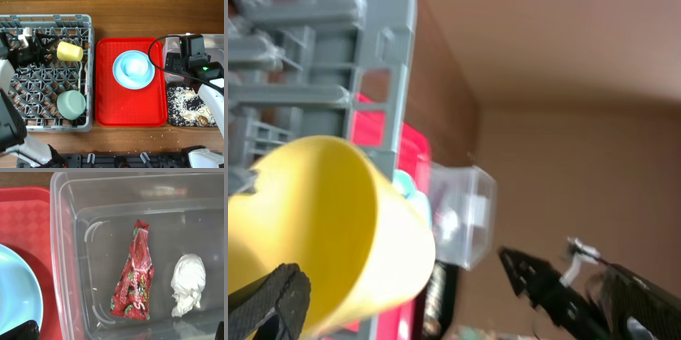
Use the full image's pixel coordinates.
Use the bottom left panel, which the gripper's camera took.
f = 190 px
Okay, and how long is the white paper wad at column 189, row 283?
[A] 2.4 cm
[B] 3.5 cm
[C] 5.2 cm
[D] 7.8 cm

[D]

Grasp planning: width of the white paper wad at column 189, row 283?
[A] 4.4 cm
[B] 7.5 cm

[A]

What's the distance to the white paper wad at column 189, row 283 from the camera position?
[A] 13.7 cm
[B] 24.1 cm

[B]

